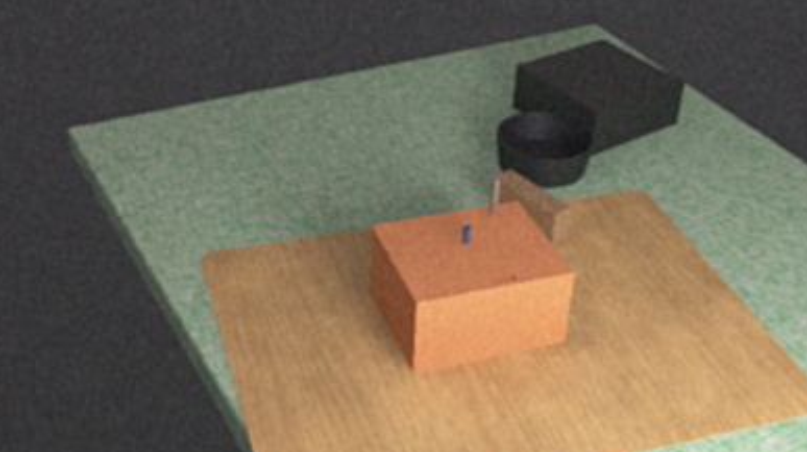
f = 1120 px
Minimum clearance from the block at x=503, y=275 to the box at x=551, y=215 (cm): 5.1
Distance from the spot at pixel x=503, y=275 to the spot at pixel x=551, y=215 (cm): 15.5
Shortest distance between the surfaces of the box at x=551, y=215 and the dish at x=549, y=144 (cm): 2.7
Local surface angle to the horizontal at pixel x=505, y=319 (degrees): 90
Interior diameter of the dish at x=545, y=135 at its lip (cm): 9.0
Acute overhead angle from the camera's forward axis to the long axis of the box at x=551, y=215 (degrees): 40
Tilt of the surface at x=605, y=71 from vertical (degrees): 90
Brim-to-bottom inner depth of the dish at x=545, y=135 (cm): 2.8
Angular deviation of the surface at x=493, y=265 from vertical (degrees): 89
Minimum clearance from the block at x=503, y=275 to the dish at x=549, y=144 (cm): 13.1
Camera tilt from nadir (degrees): 56
